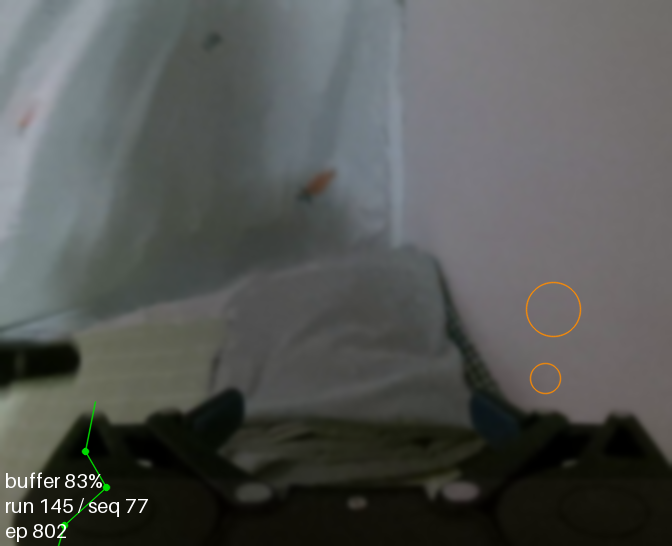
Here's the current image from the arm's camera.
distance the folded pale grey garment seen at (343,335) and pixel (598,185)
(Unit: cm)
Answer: 25.8 centimeters
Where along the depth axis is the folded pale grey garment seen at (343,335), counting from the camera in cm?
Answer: 33.3 centimeters
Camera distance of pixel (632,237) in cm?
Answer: 10.6 centimeters
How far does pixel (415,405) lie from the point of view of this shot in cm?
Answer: 26.1 centimeters
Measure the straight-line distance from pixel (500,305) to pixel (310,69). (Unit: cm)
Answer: 36.6 centimeters
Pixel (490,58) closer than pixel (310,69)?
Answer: yes
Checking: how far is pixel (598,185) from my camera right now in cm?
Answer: 12.2 centimeters
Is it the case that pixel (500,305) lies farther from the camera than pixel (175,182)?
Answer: no
